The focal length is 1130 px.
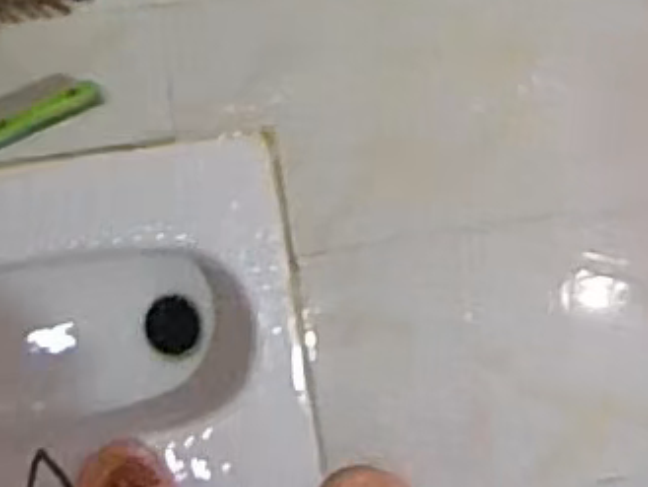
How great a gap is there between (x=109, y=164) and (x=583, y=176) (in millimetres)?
554

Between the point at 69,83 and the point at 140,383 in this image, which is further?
the point at 140,383

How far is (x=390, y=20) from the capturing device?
49.56 inches

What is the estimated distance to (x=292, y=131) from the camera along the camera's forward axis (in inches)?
48.73

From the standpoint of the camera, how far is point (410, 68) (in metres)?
1.28

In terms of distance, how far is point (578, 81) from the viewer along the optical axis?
1.34 metres

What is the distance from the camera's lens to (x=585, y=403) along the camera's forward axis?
1.37 m

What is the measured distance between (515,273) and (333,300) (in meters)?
0.22

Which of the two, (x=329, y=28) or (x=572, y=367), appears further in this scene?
(x=572, y=367)

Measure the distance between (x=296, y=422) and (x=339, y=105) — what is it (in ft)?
1.15

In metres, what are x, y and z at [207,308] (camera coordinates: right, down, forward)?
(-0.144, 0.080, 1.399)

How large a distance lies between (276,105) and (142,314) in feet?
1.08

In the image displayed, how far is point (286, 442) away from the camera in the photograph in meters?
1.24

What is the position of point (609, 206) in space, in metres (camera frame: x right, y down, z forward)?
(0.329, -0.046, 1.366)

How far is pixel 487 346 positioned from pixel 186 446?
0.37 meters

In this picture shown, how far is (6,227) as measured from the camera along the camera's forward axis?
1.20m

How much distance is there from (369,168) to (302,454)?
322 millimetres

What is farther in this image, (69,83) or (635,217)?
(635,217)

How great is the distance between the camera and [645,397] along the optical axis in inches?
54.13

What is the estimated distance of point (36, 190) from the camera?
3.879 feet

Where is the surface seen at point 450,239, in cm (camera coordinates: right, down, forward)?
(14.3, -0.6, 132.9)
